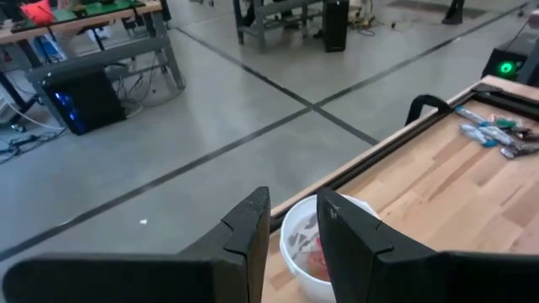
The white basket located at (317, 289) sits 356 mm from the camera.
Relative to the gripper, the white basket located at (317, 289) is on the right.
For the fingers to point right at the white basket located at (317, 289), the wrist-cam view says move down.
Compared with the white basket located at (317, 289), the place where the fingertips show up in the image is higher.
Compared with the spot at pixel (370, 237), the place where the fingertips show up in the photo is higher.
